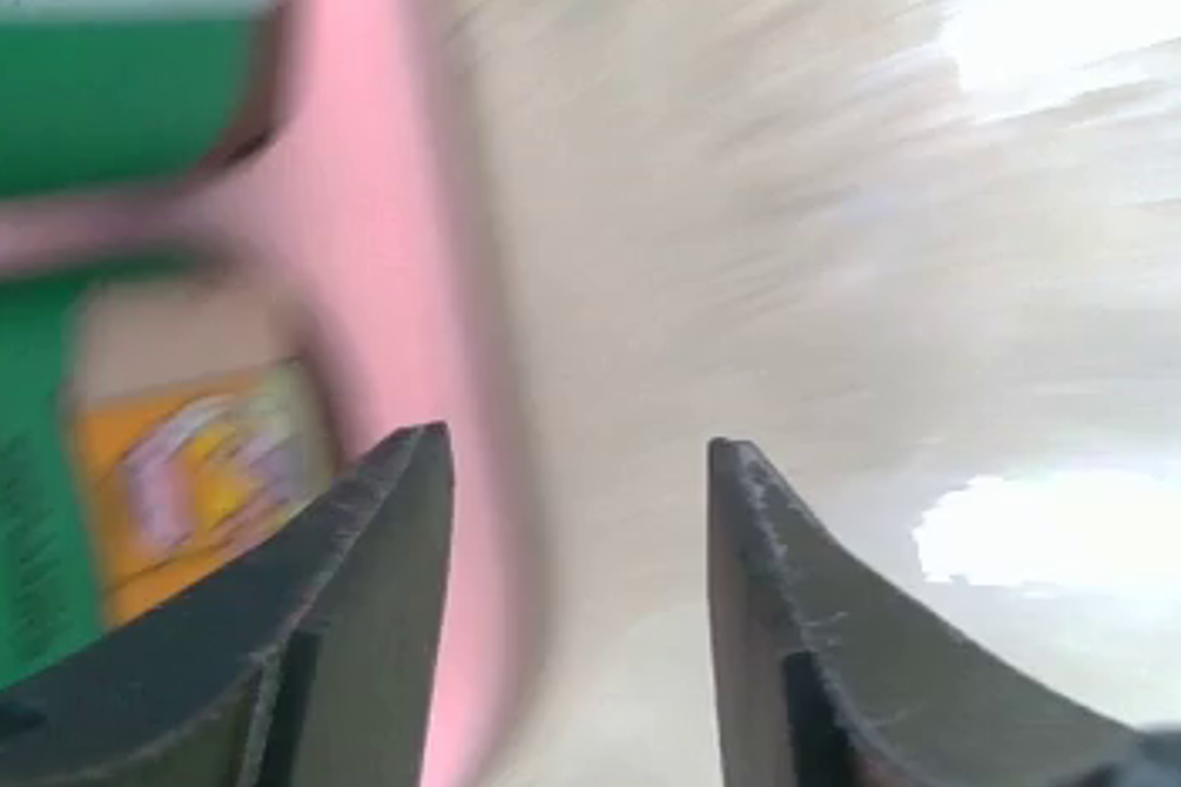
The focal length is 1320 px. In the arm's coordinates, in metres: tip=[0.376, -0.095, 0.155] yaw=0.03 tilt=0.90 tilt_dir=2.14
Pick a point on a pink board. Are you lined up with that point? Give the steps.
Pink board: at (428, 173)
Spot straight below the gripper: (965, 312)
Gap right in the picture ≈ -0.121 m
Gap up in the picture ≈ 0.025 m
Picture right, in the arm's axes = (cos(yaw), sin(yaw)) = (cos(0.03), sin(0.03)) = (1.000, 0.030)
Picture up, in the arm's axes = (-sin(yaw), cos(yaw)) = (-0.030, 1.000)
Move = gap right · picture right + gap up · picture up = -0.121 · (1.000, 0.030) + 0.025 · (-0.030, 1.000) = (-0.122, 0.021) m
New position = tip + move = (0.376, -0.095) + (-0.122, 0.021) = (0.254, -0.074) m
Distance to move = √((-0.122)² + 0.021²) = 0.124 m
Lined up (within 0.02 m)? 0.124 ≥ 0.02, so no
